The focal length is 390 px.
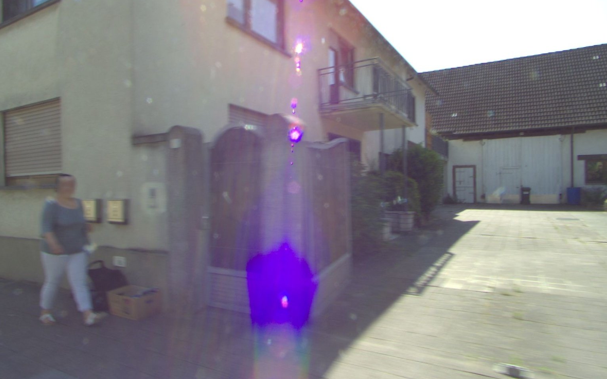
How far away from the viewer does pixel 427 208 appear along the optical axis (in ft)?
43.1

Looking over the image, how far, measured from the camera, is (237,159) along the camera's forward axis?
4.30m

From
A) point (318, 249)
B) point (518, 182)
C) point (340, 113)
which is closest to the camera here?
point (318, 249)

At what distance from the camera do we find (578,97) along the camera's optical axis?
887 inches

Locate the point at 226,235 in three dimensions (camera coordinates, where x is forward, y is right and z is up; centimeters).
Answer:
(433, -87, -49)

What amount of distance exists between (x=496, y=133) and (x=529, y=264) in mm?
18054

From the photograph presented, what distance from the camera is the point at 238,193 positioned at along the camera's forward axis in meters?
4.28

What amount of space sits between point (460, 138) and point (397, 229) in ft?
50.1

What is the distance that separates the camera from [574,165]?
21483mm

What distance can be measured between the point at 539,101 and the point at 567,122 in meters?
2.37

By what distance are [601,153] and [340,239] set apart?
21961 millimetres

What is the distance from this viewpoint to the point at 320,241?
440 cm

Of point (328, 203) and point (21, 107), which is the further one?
point (21, 107)

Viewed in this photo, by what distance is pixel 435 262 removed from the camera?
723cm

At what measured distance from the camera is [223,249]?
432cm

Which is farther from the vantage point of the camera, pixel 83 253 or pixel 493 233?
pixel 493 233

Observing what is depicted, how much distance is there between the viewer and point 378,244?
349 inches

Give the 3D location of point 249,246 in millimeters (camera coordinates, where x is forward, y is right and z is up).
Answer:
(4193, -582, -592)

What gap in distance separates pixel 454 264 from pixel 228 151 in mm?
4703

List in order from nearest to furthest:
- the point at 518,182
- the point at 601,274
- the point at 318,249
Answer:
the point at 318,249 < the point at 601,274 < the point at 518,182

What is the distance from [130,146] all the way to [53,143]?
6.57ft

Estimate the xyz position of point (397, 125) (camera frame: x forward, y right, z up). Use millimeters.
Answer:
(10766, 2545, 1692)

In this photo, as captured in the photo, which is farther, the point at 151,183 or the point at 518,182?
the point at 518,182
